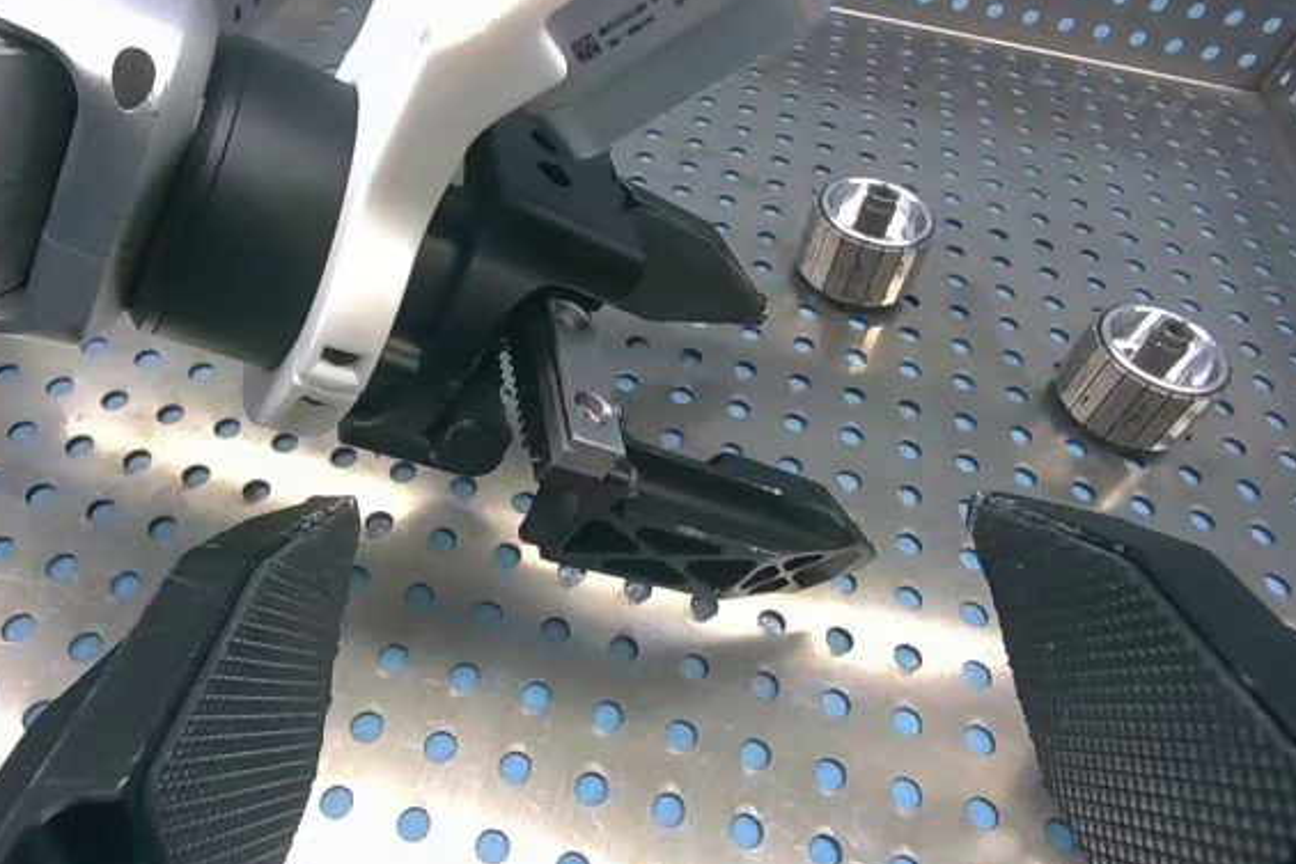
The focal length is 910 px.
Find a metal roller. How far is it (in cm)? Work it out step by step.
Location: (1141, 374)
Endpoints: (1089, 432), (1188, 320)
Apparent span = sqrt((1188 - 1089)^2 + (432 - 320)^2) = 149 px
Physical span: about 3.9 cm
Distance from the camera = focal length * physical span / apparent span = 910 * 3.9 / 149 = 23.8 cm
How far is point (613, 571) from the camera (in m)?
0.17
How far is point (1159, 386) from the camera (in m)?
0.23
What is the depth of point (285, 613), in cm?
8.3
